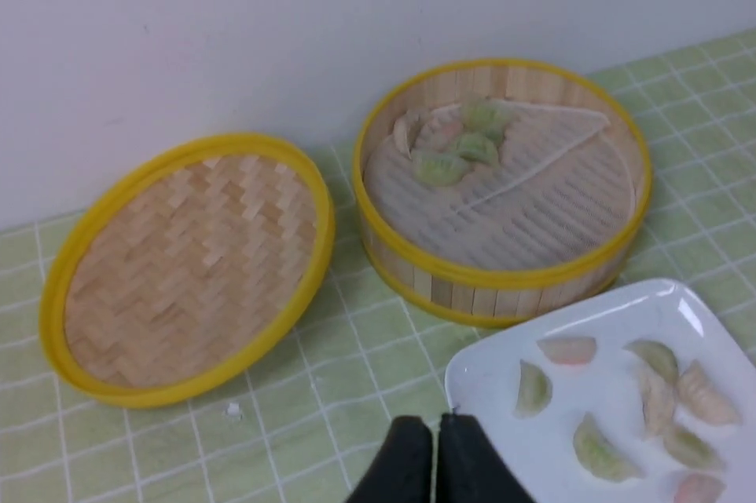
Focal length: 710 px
The breadth of the basket at pixel column 495, row 248 is about 25 cm.
From the viewpoint of this photo, the basket at pixel column 495, row 248 is 62 cm away.
